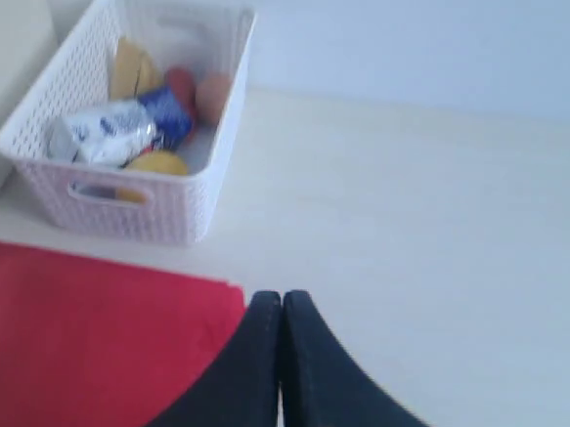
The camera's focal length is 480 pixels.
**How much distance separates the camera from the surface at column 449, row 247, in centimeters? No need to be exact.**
40 cm

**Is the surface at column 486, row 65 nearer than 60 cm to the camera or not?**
yes

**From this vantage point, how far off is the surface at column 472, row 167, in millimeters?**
462 mm

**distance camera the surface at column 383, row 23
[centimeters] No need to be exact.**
43 cm

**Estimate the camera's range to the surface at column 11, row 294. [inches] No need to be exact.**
13 in

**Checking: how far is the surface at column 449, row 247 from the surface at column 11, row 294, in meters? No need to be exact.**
0.33 m

